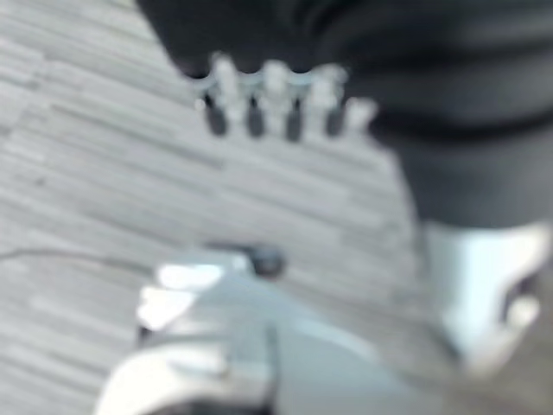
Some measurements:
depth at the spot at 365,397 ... 19.2 centimeters
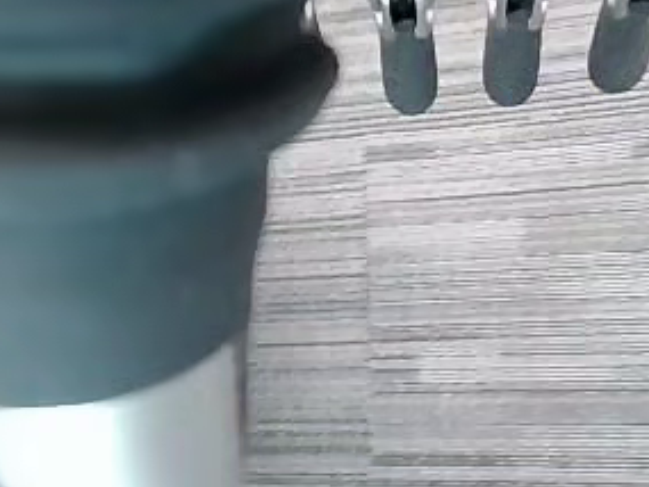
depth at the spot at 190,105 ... 6.5 centimeters
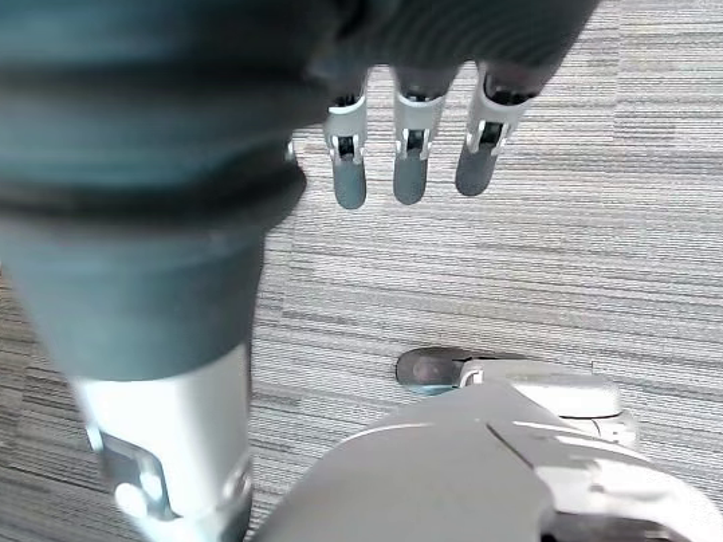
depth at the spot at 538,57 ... 9.4 centimeters
